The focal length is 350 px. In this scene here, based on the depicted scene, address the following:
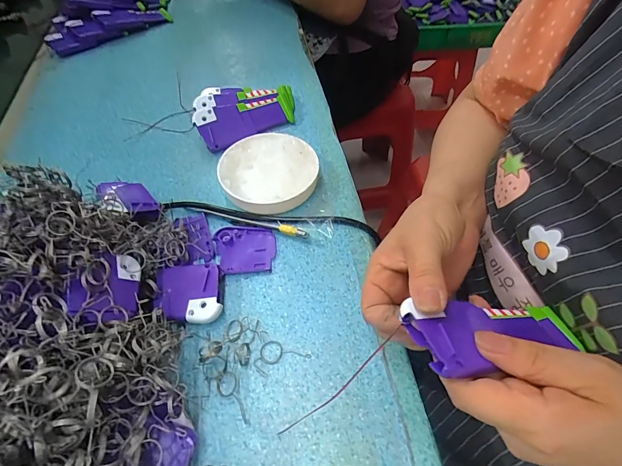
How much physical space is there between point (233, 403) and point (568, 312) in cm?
24.9

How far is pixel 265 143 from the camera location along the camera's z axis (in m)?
0.402

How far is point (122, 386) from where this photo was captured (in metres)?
0.229

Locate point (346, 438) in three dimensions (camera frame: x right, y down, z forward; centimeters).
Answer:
(2.6, 15.0, 25.3)

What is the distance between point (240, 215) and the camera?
35.8cm

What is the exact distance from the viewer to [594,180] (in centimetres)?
20.5

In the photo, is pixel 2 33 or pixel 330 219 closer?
pixel 330 219

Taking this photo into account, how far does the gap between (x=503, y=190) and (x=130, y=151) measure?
411mm

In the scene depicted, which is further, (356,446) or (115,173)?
(115,173)

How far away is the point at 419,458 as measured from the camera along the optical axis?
245mm

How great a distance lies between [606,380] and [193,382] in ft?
0.872

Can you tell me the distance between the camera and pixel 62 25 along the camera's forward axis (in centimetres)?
57.3

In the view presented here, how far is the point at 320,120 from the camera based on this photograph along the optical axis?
18.05 inches

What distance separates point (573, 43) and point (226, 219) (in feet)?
1.053

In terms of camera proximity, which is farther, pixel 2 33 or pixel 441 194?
pixel 2 33

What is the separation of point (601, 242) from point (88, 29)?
72.6 centimetres

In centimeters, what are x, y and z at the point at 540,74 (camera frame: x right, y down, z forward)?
(18.9, -13.1, 28.6)

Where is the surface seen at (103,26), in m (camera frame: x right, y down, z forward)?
(-0.340, -0.337, 0.568)

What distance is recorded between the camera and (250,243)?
13.65 inches

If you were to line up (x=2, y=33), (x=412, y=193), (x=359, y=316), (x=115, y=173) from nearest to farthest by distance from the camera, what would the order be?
(x=359, y=316) < (x=115, y=173) < (x=2, y=33) < (x=412, y=193)

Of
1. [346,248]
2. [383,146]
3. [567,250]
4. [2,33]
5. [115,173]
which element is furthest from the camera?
[383,146]

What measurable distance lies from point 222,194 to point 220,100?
0.437ft

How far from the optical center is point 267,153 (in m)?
0.394
